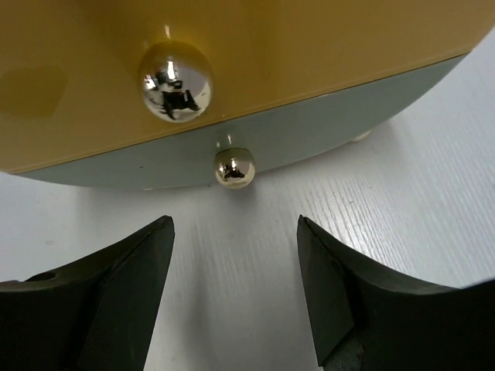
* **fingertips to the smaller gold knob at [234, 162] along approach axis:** 2.4 cm
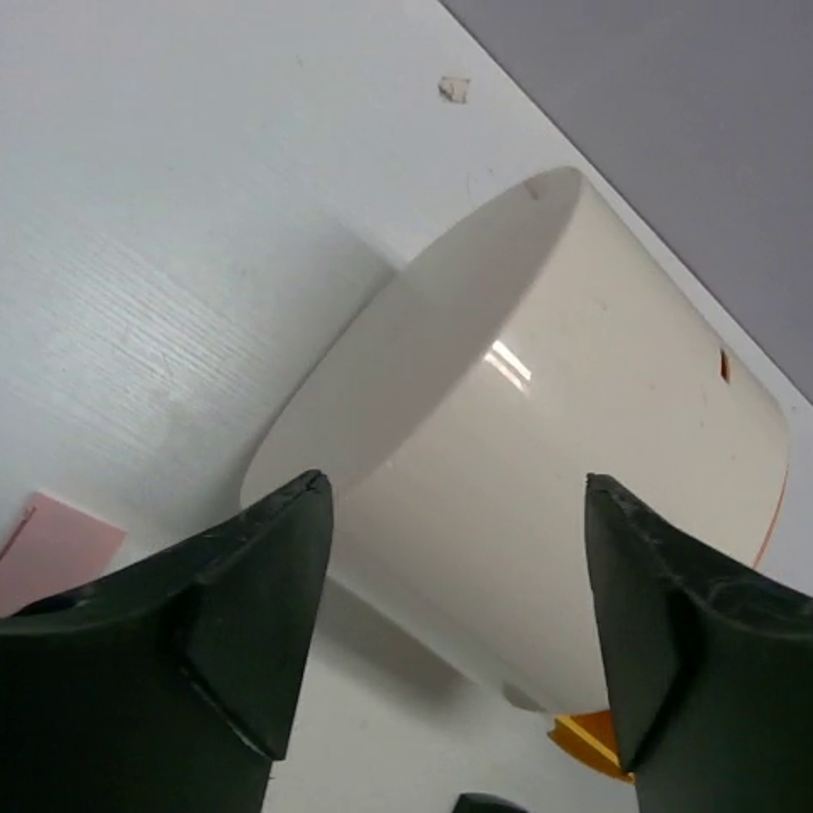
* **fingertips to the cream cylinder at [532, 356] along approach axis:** 8.8 cm
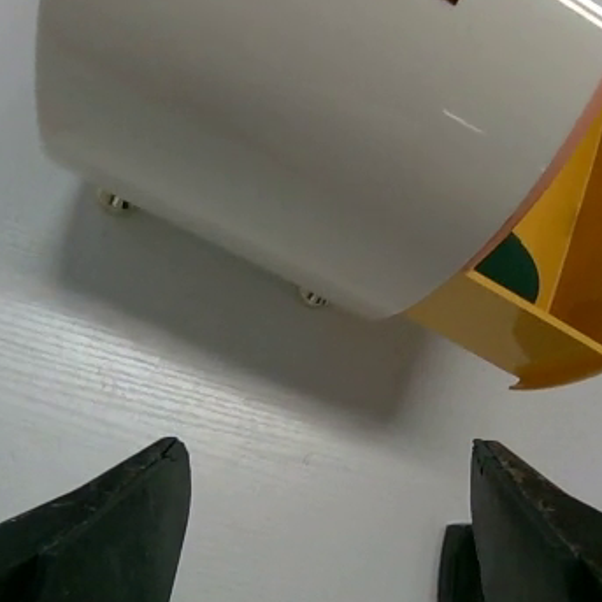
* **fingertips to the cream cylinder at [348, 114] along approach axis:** 12.6 cm
